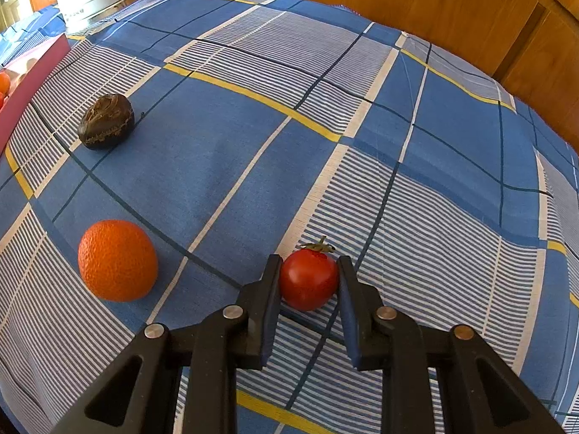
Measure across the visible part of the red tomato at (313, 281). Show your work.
True span ≈ 2.6 cm
Opposite edges: (294, 251), (326, 301)
Apparent span = √((326 − 294)² + (301 − 251)²) = 59 px
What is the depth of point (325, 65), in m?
0.20
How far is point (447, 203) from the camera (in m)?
0.15
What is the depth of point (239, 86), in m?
0.18
